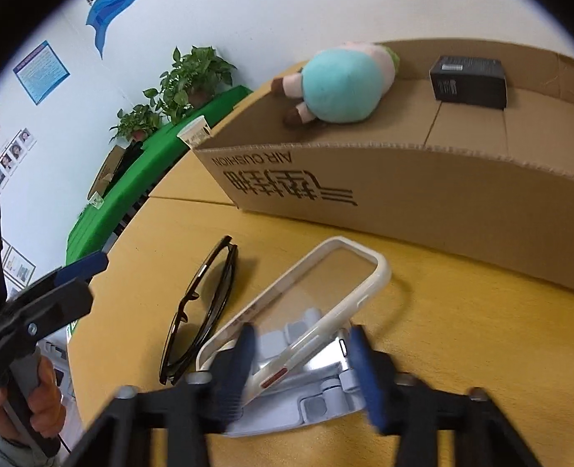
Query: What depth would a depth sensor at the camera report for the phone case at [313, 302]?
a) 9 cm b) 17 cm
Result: b) 17 cm
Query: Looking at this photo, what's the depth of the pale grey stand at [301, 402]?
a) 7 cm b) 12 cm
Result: b) 12 cm
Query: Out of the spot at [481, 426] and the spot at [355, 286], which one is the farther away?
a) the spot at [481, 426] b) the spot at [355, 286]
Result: b) the spot at [355, 286]
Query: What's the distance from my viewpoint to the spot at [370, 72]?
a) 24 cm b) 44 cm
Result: a) 24 cm
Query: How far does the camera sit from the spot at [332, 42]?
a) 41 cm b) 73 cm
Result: b) 73 cm
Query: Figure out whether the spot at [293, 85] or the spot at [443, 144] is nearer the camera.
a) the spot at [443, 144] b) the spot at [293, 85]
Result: a) the spot at [443, 144]
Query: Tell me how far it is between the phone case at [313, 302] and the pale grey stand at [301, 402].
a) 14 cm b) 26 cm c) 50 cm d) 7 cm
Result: d) 7 cm
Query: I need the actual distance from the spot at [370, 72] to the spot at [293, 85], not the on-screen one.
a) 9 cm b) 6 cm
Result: a) 9 cm
